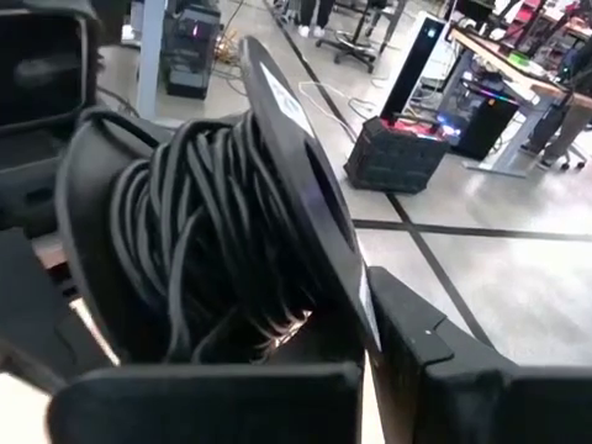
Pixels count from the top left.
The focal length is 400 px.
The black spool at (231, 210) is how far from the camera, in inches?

It's about 3.5in away.

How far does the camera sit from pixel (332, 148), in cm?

Depth: 255.6cm.

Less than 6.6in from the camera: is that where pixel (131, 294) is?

yep

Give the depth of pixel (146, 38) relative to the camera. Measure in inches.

It's about 73.5in away.

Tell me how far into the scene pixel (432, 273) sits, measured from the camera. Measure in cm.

Pixel (432, 273) sits about 188.8cm away.

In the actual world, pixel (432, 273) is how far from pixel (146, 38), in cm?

The distance is about 173.2cm.

